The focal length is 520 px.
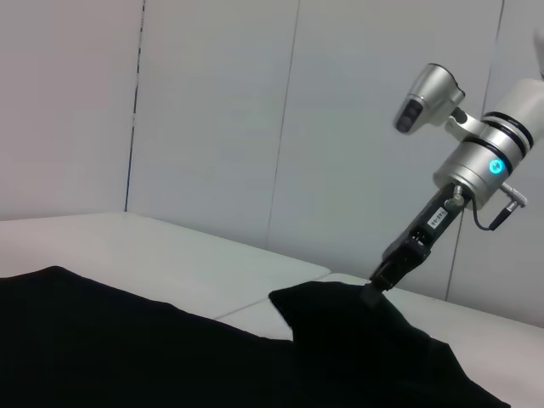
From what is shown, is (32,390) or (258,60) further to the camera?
(258,60)

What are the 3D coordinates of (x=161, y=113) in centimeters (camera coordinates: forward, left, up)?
(115.7, 23.2, 20.9)

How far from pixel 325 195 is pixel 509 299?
36.4 cm

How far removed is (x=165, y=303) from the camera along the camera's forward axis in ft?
2.204

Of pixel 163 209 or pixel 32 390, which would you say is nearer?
pixel 32 390

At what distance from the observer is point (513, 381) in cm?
60.1

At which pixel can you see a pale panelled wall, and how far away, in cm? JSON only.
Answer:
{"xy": [222, 119], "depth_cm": 109.3}

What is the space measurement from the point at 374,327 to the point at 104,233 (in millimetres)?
635

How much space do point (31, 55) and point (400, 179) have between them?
2.375 ft

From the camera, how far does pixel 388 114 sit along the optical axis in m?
0.938

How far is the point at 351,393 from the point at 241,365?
0.114 m

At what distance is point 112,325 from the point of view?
589 millimetres

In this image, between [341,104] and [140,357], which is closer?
[140,357]

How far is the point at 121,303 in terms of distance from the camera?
2.145 ft

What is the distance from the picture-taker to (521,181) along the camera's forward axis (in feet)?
2.760

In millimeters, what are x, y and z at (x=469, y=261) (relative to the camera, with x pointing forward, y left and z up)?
(884, -345, -92)

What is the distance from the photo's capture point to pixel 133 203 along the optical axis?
121.4 cm

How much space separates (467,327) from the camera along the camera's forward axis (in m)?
0.765
